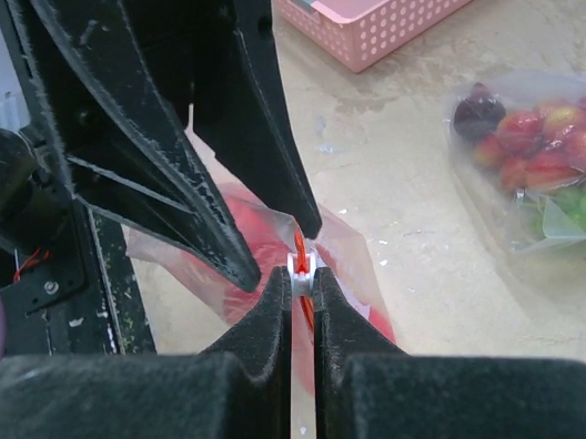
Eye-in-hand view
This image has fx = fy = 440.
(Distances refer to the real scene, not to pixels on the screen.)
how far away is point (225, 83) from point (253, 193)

They're about 1.8 inches apart.

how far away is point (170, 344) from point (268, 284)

They're about 13.0 inches apart.

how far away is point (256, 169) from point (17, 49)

They're about 3.4 inches apart.

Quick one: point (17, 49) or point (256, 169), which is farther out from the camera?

The farther one is point (256, 169).

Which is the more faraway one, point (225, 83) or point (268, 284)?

The farther one is point (225, 83).

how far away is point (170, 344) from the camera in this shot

About 16.5 inches.

